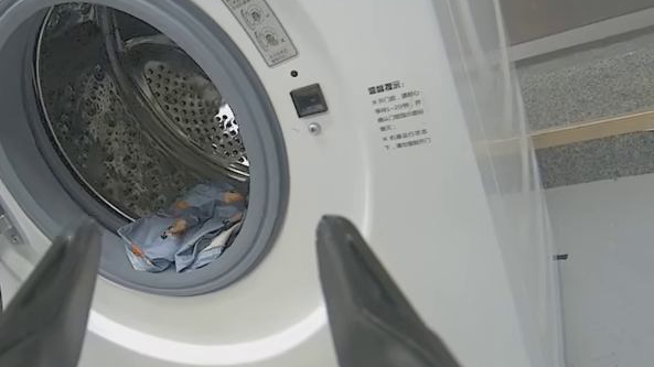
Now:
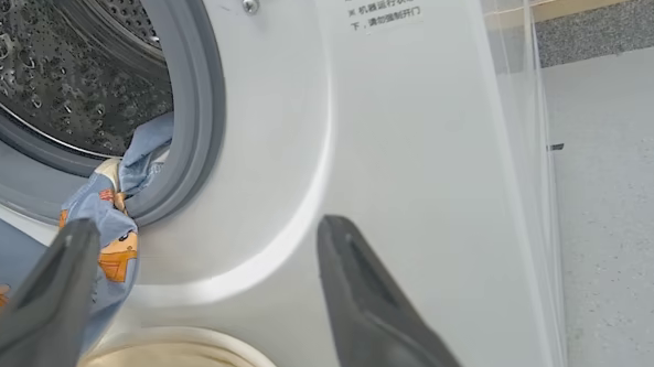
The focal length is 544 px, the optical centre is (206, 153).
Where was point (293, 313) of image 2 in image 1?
out of view
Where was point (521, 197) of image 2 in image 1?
[506, 275]
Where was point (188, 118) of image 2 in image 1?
[259, 206]
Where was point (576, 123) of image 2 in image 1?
[577, 237]
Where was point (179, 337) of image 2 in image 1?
out of view
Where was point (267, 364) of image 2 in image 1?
out of view
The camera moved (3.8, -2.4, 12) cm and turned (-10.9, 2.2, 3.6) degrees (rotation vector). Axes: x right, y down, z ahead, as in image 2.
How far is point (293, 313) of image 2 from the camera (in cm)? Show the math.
Same point in image 1: out of view, so can't triangulate
Estimated depth ~ 40.5 cm
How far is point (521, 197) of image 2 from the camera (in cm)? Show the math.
Same point in image 1: (506, 275)
Lens distortion: small
With the camera's turn undone = (506, 275) rotated by (10.9, -2.2, -3.6) degrees = (477, 151)
Disparity in y = 151 - 197 = -46 px
Pixels from centre = 151 - 153 = -2 px
Depth = (focal length * move down - pixels from centre * move ahead) / disparity = (544 * (-2.4) - (-2) * 12) / (-46) = (-1305.6 - (-24)) / (-46) = -1281.6 / (-46) = 27.9 cm
